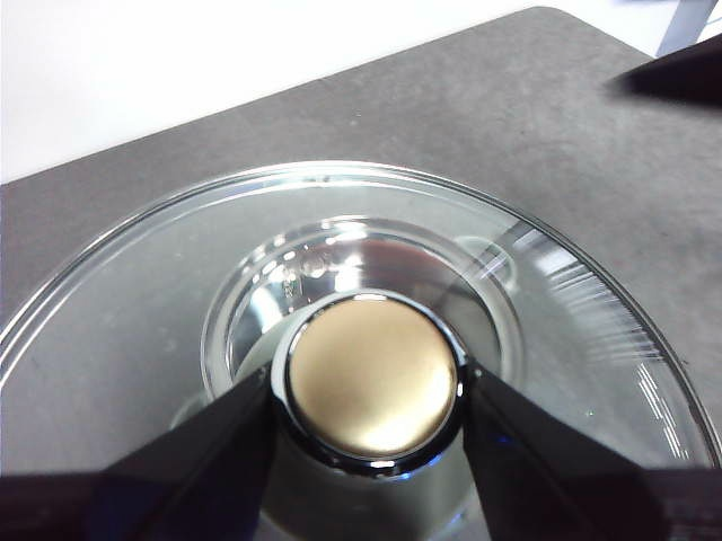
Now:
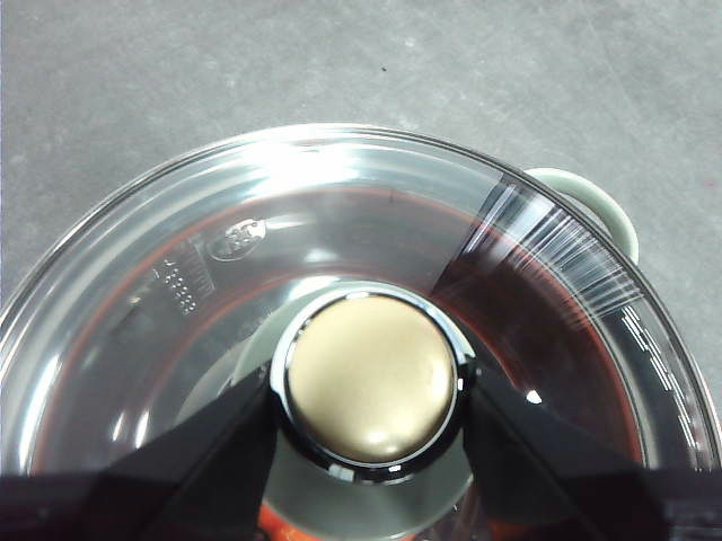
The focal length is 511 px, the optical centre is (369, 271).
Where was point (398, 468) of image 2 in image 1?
moved
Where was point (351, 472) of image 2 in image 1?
moved
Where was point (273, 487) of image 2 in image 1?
on the gripper
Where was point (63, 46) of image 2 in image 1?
[215, 175]
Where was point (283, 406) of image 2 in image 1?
on the gripper
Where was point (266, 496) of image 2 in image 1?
on the gripper
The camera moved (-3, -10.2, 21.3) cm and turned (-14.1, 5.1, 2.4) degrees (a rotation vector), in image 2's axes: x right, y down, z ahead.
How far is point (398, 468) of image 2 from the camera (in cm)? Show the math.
Match in image 1: it moved, so can't triangulate
Depth: about 10.5 cm
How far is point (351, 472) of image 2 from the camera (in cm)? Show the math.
Match in image 1: it moved, so can't triangulate
Depth: about 10.3 cm
